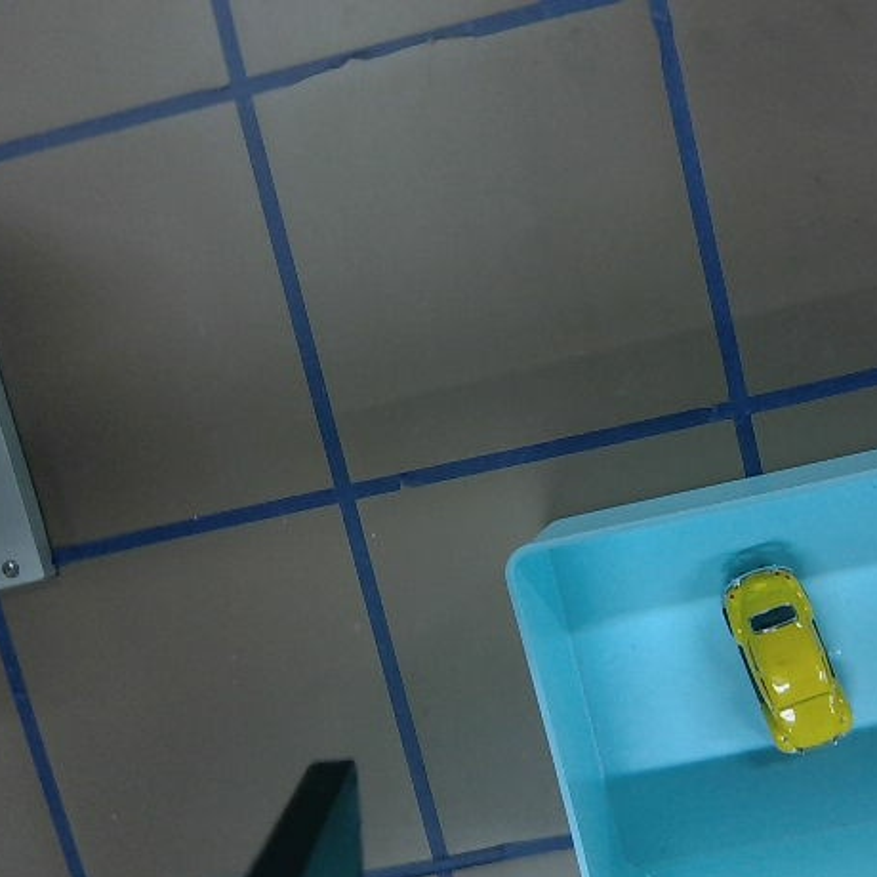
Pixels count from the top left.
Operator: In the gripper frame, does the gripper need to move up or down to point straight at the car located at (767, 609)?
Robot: Down
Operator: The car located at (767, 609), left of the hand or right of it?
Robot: Right
